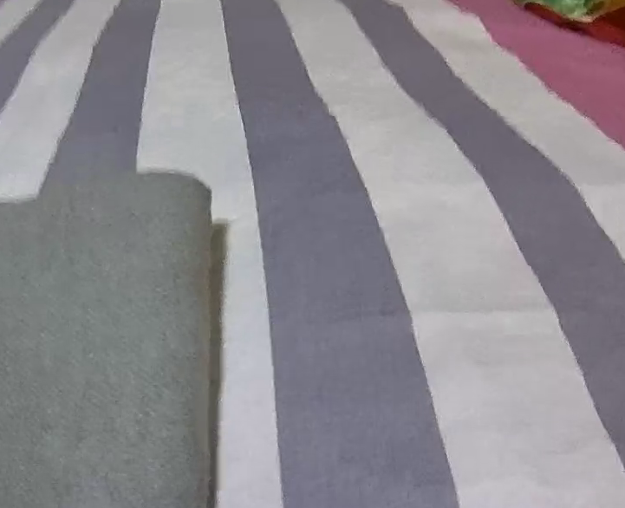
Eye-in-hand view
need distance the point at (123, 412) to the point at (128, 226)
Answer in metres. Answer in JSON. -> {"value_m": 0.08}
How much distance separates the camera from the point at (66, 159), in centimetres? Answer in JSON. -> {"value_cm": 31}
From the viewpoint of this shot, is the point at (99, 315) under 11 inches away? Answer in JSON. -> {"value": true}
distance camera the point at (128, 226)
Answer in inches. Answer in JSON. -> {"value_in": 9}
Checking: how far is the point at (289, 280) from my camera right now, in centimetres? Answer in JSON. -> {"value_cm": 23}
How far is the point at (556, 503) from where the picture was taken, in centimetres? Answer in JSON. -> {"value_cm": 15}
